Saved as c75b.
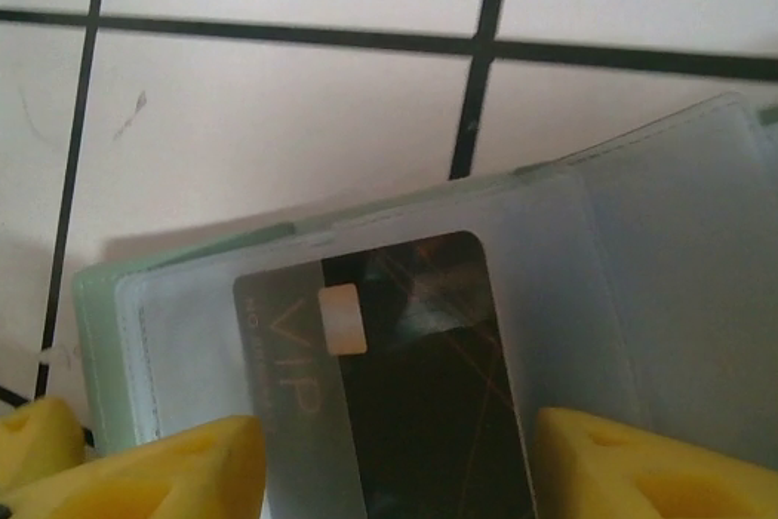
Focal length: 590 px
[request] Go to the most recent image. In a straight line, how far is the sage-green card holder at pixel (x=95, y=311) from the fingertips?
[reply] 8.3 centimeters
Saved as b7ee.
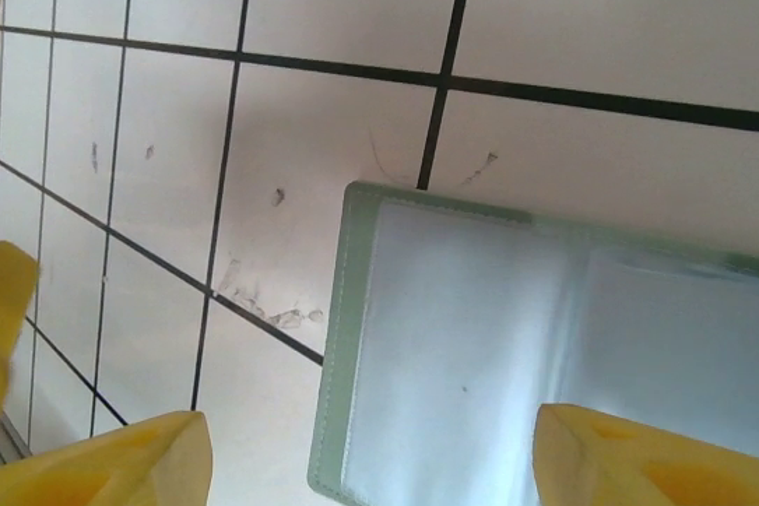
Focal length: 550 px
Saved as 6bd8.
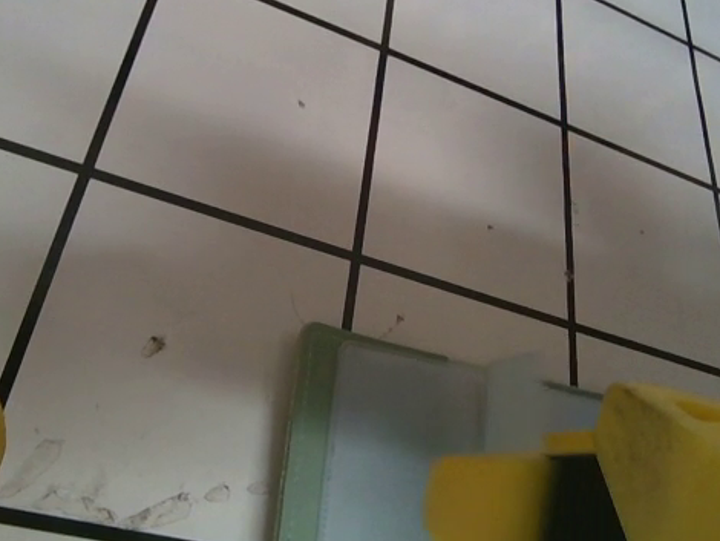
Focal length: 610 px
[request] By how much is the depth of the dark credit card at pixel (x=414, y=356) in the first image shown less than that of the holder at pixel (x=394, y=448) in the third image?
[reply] 10.2 centimeters
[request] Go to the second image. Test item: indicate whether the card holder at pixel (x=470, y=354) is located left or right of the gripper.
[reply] right
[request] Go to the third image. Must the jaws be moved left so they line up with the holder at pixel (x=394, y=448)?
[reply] no
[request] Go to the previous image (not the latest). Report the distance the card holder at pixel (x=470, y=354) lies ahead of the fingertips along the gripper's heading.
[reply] 5.6 centimeters
